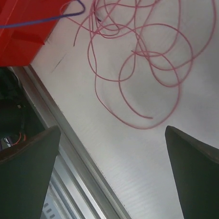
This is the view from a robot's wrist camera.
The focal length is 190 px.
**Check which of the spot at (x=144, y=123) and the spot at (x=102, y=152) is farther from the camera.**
The spot at (x=102, y=152).

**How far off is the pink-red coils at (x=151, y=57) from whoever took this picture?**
About 19.8 centimeters.

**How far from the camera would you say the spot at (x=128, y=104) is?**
About 21.9 centimeters.

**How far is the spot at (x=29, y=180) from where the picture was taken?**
About 9.9 centimeters.

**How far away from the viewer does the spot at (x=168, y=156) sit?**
About 20.5 centimeters.

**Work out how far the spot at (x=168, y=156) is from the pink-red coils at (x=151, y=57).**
About 11.1 centimeters.

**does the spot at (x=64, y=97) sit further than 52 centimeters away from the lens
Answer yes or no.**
No.

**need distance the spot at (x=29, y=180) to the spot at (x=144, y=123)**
About 14.3 centimeters.

